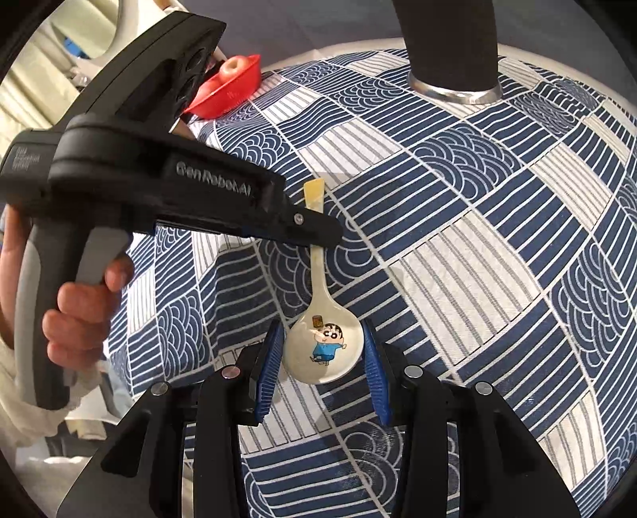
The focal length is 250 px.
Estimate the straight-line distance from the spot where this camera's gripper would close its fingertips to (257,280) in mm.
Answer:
72

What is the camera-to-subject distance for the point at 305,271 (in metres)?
0.165

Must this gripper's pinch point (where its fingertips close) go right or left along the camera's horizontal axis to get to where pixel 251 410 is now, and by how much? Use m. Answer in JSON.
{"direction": "left", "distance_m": 0.021}

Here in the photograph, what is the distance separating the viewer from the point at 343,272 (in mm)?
154

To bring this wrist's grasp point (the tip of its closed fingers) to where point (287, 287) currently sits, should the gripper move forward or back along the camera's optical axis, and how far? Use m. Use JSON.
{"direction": "forward", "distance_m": 0.037}

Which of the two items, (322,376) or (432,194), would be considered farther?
(432,194)

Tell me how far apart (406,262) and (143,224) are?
0.140 meters

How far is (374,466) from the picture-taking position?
0.100 meters

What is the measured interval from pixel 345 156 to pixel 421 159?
64mm

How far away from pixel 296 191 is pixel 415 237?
4.15 inches

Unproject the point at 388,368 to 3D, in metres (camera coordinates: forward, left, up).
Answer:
(0.081, -0.026, -0.037)

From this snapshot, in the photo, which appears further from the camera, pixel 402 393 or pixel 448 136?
pixel 448 136

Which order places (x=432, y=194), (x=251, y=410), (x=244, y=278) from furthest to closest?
(x=244, y=278), (x=432, y=194), (x=251, y=410)

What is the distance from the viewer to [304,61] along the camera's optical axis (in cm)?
36.6

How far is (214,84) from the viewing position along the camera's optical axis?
1.082 feet

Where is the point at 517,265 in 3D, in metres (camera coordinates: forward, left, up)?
(0.110, -0.120, 0.000)

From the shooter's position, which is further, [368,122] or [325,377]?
[368,122]

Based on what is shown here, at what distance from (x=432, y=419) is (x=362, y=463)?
0.280 ft

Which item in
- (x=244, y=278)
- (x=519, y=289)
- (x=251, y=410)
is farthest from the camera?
(x=244, y=278)

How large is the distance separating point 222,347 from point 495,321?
18.2 centimetres

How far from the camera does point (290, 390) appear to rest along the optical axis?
0.137 metres

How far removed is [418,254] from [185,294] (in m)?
0.201

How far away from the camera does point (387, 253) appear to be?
14.7 cm

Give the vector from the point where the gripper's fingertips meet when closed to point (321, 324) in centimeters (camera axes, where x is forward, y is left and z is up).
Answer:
(-0.8, -0.1, 0.7)

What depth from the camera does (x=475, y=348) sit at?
0.106 meters

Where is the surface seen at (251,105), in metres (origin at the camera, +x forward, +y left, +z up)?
(0.333, 0.110, 0.265)

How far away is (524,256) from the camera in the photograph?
0.109 m
